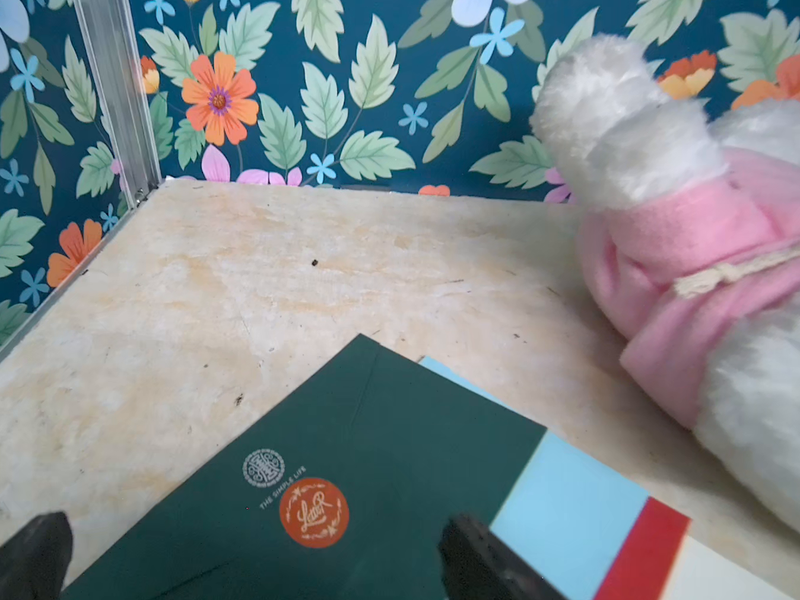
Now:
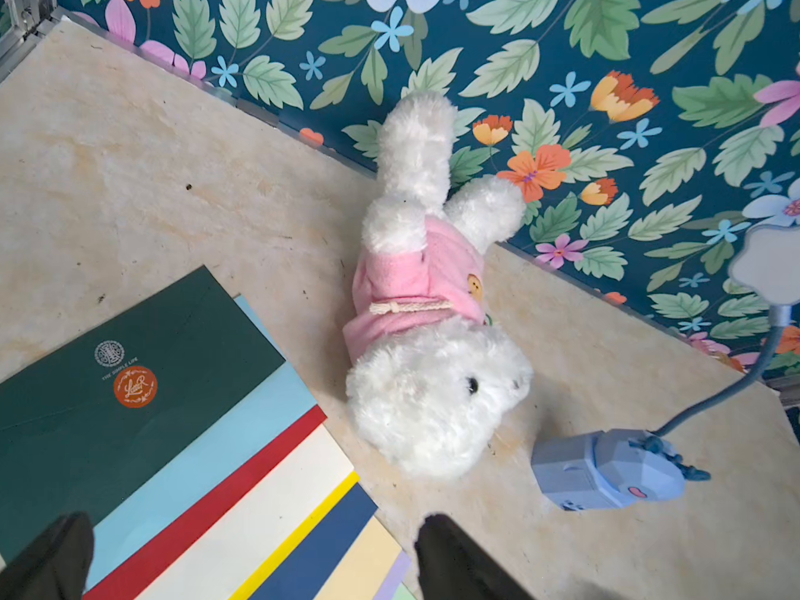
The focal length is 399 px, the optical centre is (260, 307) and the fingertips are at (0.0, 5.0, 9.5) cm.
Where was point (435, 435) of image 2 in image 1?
out of view
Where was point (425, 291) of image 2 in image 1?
[772, 234]
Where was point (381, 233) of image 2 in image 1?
[635, 170]
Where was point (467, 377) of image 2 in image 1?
out of view
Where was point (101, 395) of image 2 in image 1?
[264, 534]
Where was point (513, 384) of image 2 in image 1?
out of view
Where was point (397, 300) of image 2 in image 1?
[724, 262]
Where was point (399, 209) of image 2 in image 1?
[658, 118]
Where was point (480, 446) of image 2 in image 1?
out of view
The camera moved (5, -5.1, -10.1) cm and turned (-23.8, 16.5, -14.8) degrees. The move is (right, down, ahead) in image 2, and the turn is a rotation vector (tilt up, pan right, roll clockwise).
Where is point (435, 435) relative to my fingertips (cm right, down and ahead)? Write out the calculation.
Match in image 1: out of view, so can't triangulate
Estimated depth ≈ 26.6 cm
Right of the camera ≈ 11.7 cm
Down from the camera ≈ 8.0 cm
Offset = (right, down, depth) - fingertips = (11.7, 8.0, 26.6) - (0.0, 5.0, 9.5) = (11.7, 3.0, 17.1) cm
If I closed now, would that point be between the fingertips? no
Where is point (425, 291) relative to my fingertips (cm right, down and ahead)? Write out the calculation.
Match in image 1: (772, 234)
Lens distortion: small
Without the rotation = (772, 234) rotated by (23.8, -16.5, 14.8) degrees = (593, 193)
Disparity in x = 593 - 425 = 168 px
Pixels from centre = 593 - 260 = 333 px
Depth = (focal length × move right - pixels from centre × move ahead) / disparity = (399 × 5 - 333 × (-10.1)) / 168 = (1995 - (-3363.3)) / 168 = 5358.3 / 168 = 31.9 cm
Right of the camera = (x - centre x) × depth / focal length = (425 - 260) × 31.9 / 399 = 13.2 cm
Down from the camera = (y - centre y) × depth / focal length = (291 - 307) × 31.9 / 399 = -1.3 cm
Offset = (right, down, depth) - fingertips = (13.2, -1.3, 31.9) - (0.0, 5.0, 9.5) = (13.2, -6.3, 22.4) cm
If I closed now, would that point be between the fingertips? no
